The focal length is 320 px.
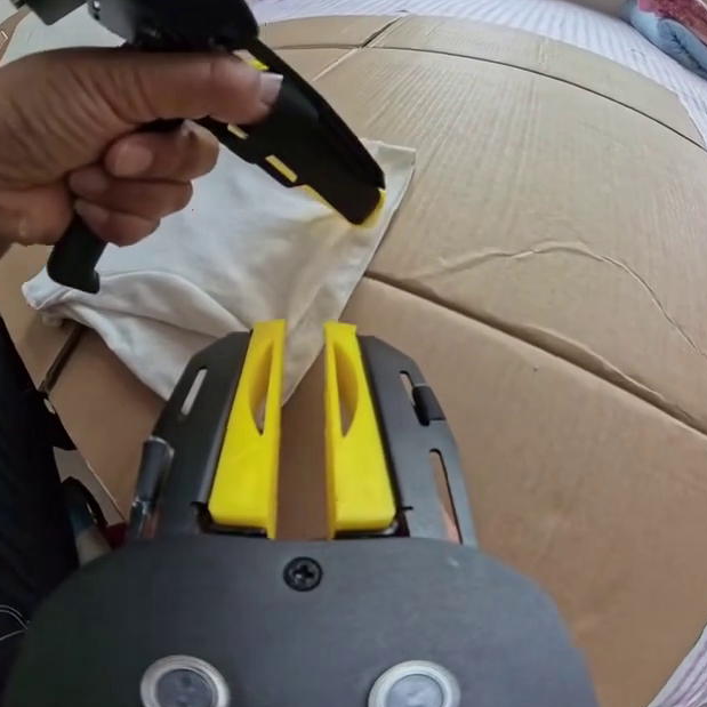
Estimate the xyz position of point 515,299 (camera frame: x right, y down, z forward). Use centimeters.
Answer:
(14.1, -4.3, 25.9)

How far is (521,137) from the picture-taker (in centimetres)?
34.5

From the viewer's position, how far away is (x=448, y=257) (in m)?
0.283

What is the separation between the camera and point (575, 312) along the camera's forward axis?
248mm

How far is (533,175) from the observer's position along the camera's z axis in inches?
12.35

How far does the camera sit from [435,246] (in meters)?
0.289

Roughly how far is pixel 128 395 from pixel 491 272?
371mm

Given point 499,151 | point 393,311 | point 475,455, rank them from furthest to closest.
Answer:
point 499,151 → point 393,311 → point 475,455

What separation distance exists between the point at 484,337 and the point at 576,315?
3.58 inches

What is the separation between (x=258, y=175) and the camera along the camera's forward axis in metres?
0.328

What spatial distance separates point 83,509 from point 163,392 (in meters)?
0.587

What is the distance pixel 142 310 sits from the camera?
284 millimetres

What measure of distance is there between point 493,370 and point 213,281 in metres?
0.251

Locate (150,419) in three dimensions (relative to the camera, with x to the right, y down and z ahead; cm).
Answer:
(-19.0, 6.7, 26.2)

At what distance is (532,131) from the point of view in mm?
349

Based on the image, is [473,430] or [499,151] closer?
[473,430]

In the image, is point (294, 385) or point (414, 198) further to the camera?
point (414, 198)

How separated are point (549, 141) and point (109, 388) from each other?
2.062 ft

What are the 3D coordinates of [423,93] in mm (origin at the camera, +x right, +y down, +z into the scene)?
(129, -411, 412)

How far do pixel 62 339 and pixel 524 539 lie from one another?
53.3 cm

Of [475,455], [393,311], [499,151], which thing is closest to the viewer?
[475,455]

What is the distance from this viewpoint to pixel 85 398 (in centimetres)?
28.1
